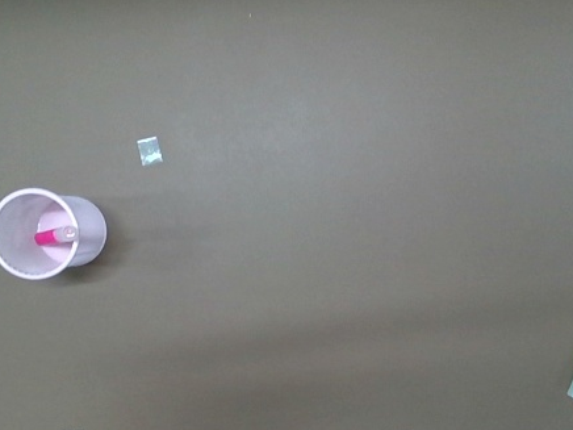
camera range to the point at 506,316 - 60.4 cm
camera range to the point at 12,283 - 58.6 cm
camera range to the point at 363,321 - 59.9 cm
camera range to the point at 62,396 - 58.6 cm
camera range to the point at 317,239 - 59.8 cm
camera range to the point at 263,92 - 59.8 cm
